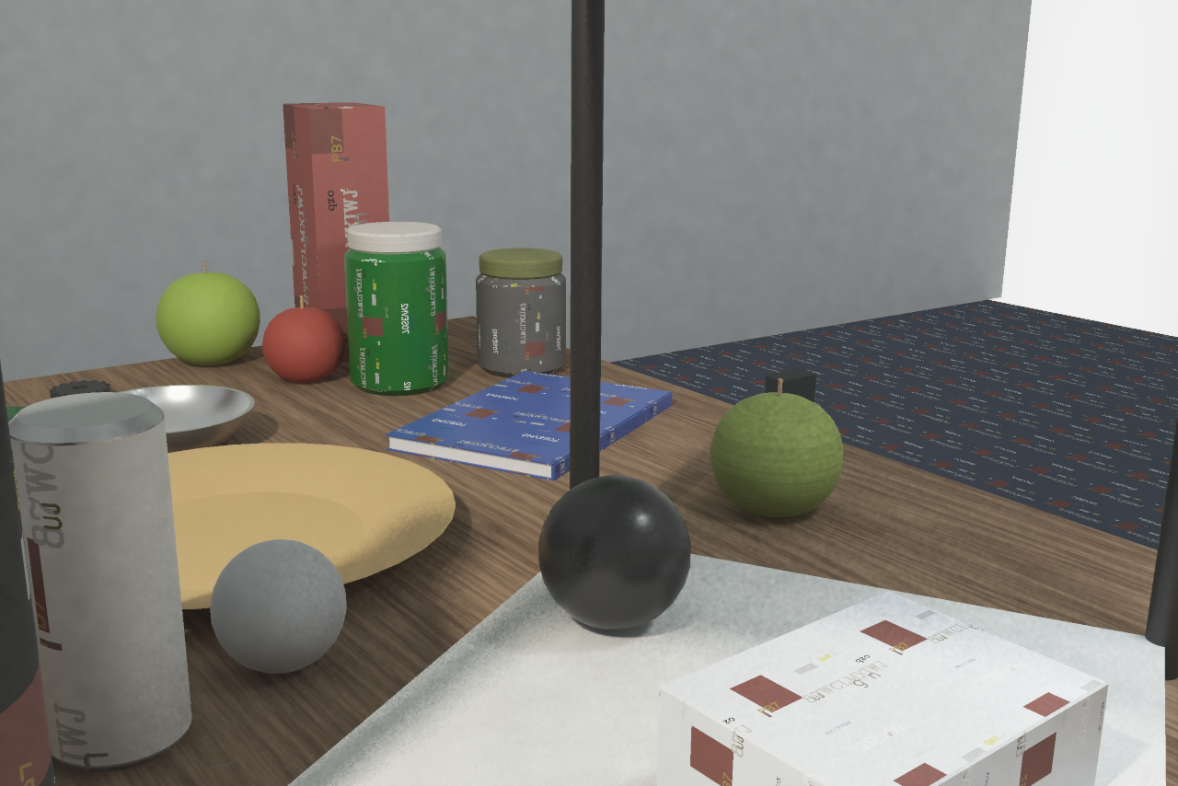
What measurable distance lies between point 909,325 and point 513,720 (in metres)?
4.75

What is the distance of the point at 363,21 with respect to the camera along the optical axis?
3.58 metres

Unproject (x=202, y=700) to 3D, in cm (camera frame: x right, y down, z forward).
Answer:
(-15.9, 12.7, 50.3)

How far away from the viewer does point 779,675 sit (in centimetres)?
40.6

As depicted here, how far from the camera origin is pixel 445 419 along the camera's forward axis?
845 mm

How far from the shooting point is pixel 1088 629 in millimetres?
537

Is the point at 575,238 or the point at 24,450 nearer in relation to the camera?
the point at 24,450

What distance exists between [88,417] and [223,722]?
13.9cm

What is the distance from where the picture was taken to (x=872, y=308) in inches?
200.85

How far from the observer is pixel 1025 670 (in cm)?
41.0

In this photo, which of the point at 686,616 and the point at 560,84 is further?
the point at 560,84

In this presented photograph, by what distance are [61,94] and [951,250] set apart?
363.7 centimetres

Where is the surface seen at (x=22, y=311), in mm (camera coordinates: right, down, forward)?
(-1501, -216, 3232)

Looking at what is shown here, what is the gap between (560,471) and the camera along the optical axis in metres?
0.77

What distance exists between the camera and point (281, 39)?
3.45 meters

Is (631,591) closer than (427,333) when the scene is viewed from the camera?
Yes

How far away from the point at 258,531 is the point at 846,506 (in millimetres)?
337
